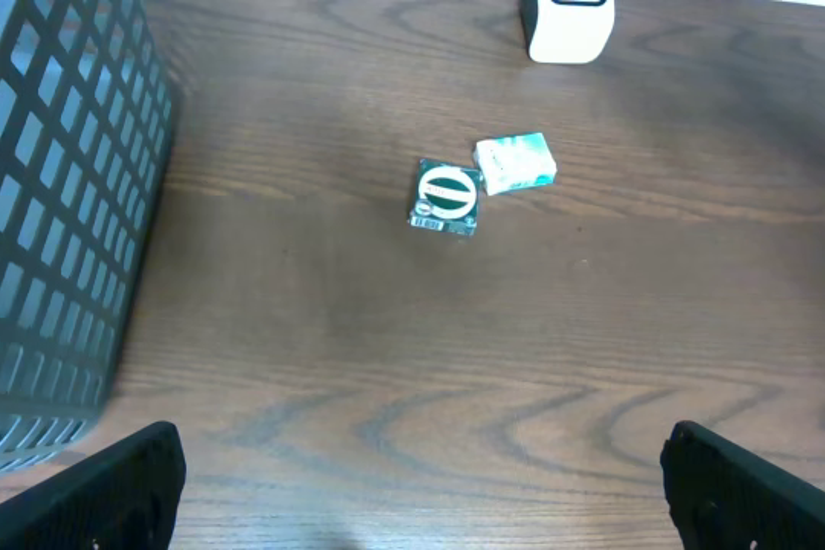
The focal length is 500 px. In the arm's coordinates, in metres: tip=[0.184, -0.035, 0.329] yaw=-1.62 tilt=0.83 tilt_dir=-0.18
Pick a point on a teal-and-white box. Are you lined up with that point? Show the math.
Teal-and-white box: pixel (515, 161)
Spot straight below the gripper: (357, 462)
Error right in the picture: about 0.139 m
Error up in the picture: about 0.282 m
Picture right, in the arm's axes = (cos(yaw), sin(yaw)) = (cos(-1.62), sin(-1.62)) = (-0.049, -0.999)
Picture up, in the arm's axes = (-sin(yaw), cos(yaw)) = (0.999, -0.049)
Move = error right * picture right + error up * picture up = 0.139 * (-0.049, -0.999) + 0.282 * (0.999, -0.049) = (0.275, -0.153) m
New position = tip + move = (0.184, -0.035) + (0.275, -0.153) = (0.459, -0.188) m
Length of the move = sqrt(0.275^2 + (-0.153)^2) = 0.315 m
Lined up (within 0.02 m)? 0.315 >= 0.02, so no
